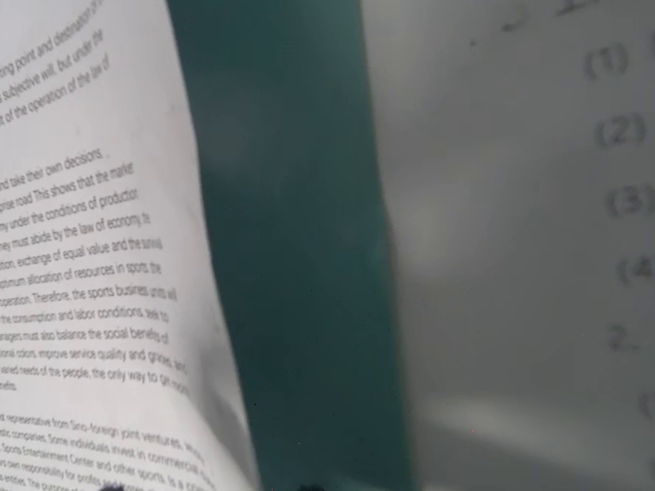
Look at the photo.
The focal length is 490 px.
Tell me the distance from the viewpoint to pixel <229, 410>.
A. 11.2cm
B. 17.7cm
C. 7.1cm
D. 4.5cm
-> A.
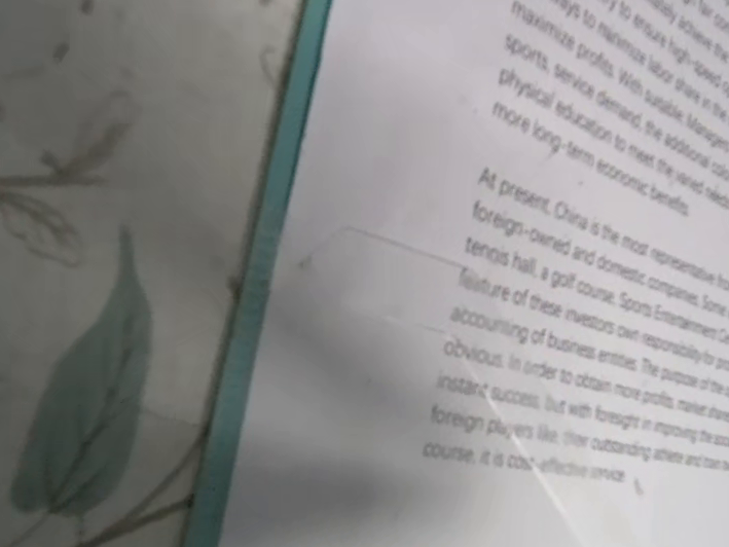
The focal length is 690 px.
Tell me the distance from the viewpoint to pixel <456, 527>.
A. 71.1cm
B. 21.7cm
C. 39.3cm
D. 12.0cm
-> D.
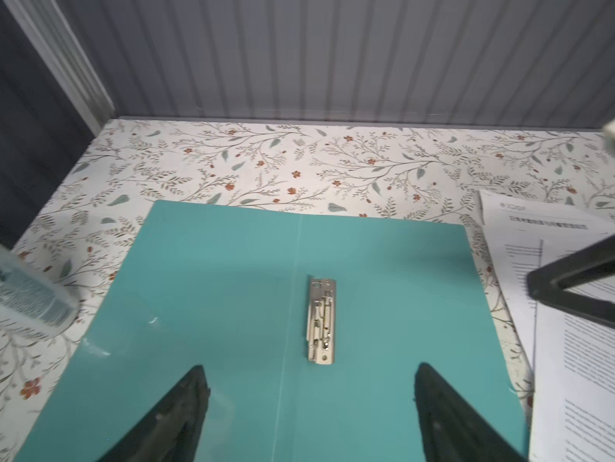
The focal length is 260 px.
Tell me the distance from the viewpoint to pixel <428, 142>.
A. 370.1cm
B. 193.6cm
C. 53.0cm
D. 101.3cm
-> C.
